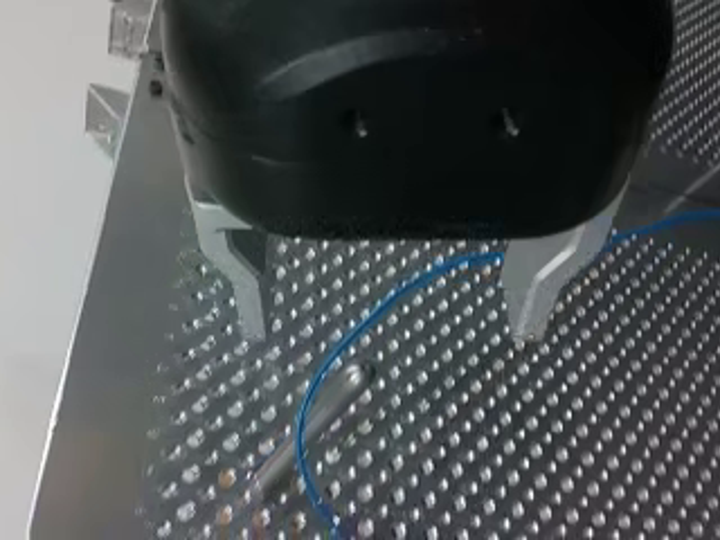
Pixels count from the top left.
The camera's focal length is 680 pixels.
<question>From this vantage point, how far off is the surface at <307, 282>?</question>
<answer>0.455m.</answer>
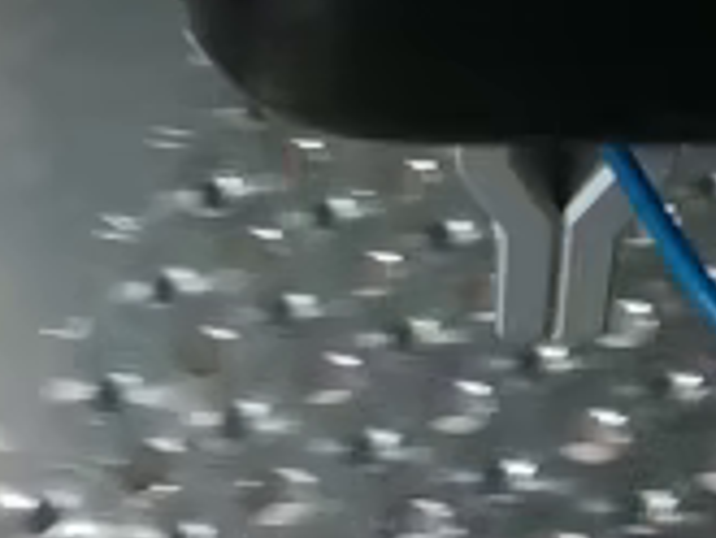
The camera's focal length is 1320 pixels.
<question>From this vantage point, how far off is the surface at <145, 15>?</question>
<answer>0.251m.</answer>
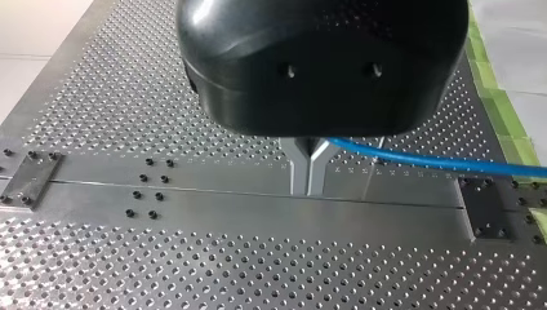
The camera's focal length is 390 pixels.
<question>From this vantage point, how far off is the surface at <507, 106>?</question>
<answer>0.673m.</answer>
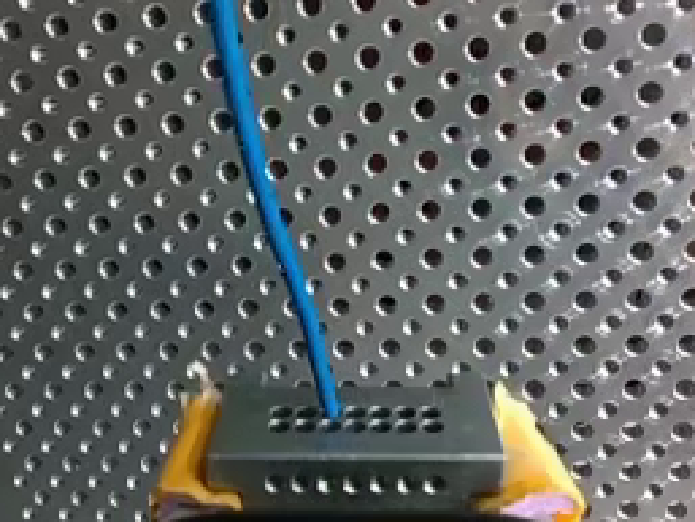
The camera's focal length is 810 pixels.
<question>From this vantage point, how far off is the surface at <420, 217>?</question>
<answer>0.326m.</answer>
